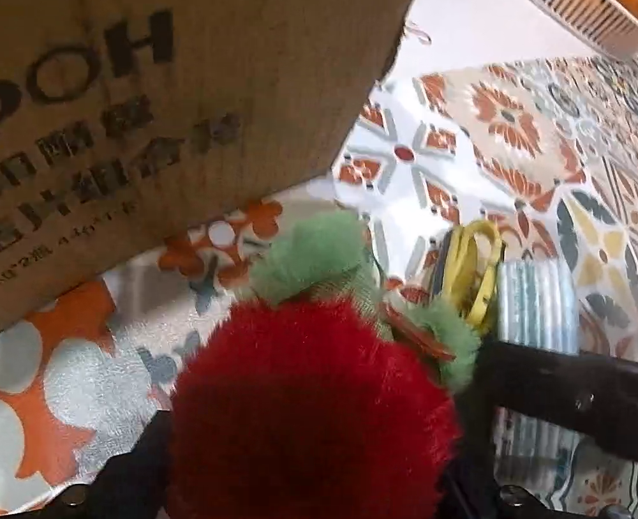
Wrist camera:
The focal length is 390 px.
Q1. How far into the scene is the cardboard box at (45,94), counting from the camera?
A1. 5.3 cm

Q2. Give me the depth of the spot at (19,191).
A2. 6.8 cm

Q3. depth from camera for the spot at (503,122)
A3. 20.7 cm

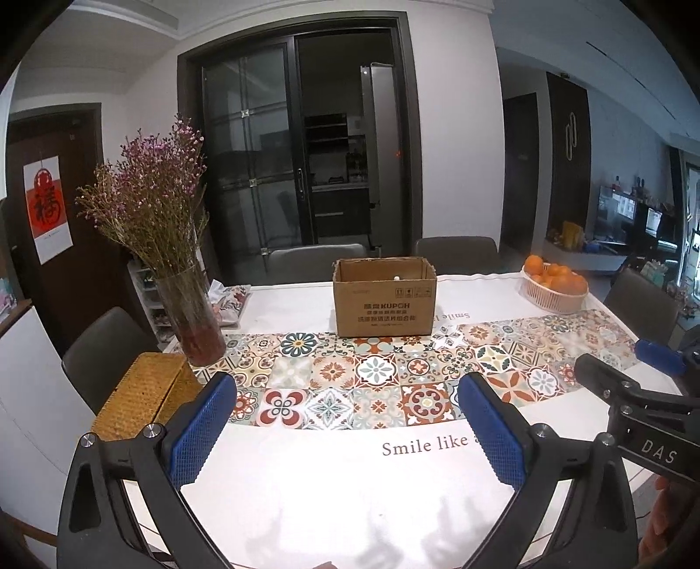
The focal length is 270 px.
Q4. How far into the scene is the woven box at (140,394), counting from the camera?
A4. 38.3 cm

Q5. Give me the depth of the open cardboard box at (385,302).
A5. 60.3 cm

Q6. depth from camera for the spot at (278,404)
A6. 49.2 cm

